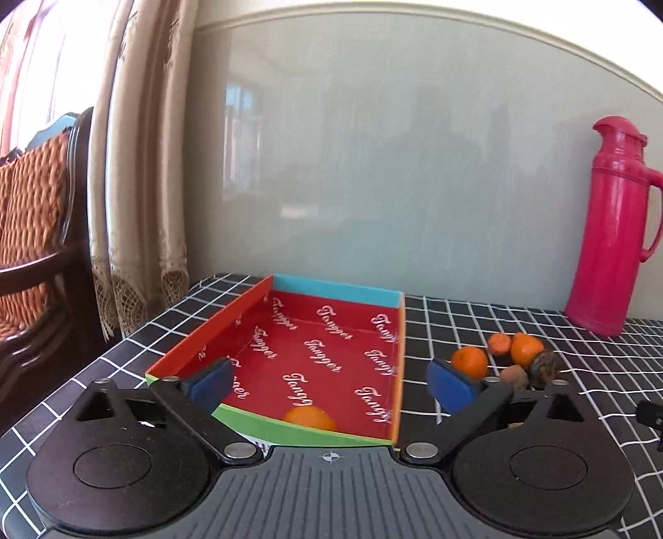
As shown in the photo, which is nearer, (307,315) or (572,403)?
(572,403)

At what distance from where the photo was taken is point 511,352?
0.319 metres

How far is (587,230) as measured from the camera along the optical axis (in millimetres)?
406

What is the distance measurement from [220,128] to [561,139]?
669 mm

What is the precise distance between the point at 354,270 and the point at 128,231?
0.435 metres

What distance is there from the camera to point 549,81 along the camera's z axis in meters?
0.377

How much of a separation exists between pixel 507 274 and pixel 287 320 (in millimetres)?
408

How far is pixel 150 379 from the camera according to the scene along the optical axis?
0.173 metres

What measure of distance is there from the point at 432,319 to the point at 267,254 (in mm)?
340

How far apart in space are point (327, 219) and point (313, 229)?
0.113ft

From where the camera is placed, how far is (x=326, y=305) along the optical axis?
15.34 inches

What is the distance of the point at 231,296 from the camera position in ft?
1.541

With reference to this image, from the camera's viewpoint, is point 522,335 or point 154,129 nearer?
point 522,335

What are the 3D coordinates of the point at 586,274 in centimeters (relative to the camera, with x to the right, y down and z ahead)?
(45.0, -2.2, 40.9)

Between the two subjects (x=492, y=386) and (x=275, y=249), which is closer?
(x=492, y=386)

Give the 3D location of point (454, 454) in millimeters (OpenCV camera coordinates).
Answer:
(29, 39, 61)

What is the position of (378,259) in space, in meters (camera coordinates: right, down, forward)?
(0.086, -0.049, 0.560)

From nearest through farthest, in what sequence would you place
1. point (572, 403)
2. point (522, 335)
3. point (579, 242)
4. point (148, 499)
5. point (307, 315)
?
point (148, 499) < point (572, 403) < point (522, 335) < point (307, 315) < point (579, 242)

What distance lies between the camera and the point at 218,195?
58.5cm

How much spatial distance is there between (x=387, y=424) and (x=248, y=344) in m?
0.179

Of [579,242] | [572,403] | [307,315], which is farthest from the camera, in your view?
[579,242]

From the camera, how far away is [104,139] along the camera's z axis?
41.1 centimetres

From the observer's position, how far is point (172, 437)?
0.060 m
